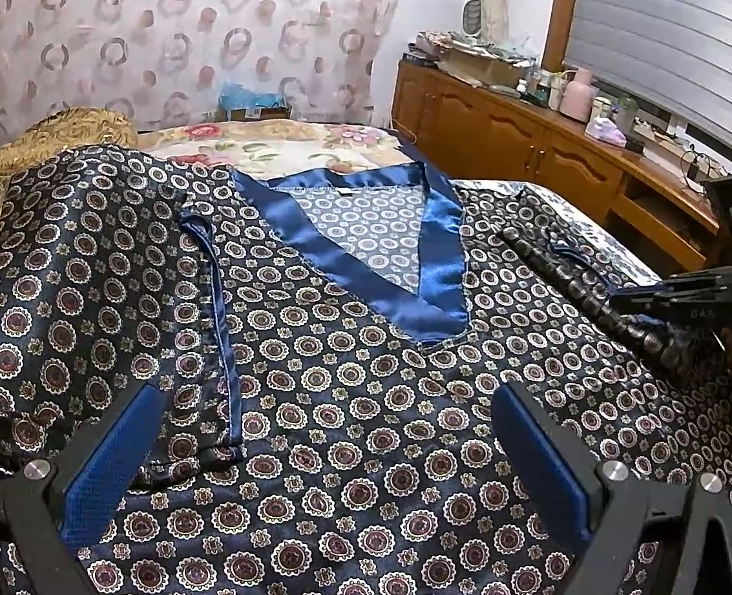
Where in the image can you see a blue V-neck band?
(437,256)

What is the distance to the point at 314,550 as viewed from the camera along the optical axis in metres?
0.131

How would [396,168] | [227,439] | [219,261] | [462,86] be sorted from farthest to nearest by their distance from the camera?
[462,86] > [396,168] > [219,261] > [227,439]

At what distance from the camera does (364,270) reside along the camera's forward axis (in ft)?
0.928

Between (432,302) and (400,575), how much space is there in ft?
0.584

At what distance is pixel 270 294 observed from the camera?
0.241 m

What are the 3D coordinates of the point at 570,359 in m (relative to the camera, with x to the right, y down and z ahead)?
(0.141, 0.044, 0.248)

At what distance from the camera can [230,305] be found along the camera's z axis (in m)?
0.226

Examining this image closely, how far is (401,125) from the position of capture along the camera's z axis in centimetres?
216.6

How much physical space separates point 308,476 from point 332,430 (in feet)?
0.089

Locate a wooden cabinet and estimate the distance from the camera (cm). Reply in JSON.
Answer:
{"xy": [528, 146], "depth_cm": 142.8}

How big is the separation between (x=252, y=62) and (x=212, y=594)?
82.26 inches

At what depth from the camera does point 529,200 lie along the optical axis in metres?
0.437

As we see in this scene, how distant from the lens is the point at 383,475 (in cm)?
16.3

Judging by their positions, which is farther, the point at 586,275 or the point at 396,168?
the point at 396,168

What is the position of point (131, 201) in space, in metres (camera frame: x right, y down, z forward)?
(-0.148, -0.060, 0.217)

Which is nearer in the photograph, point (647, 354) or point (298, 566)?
point (298, 566)

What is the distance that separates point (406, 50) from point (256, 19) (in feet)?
2.907

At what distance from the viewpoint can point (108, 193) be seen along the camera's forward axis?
203 mm
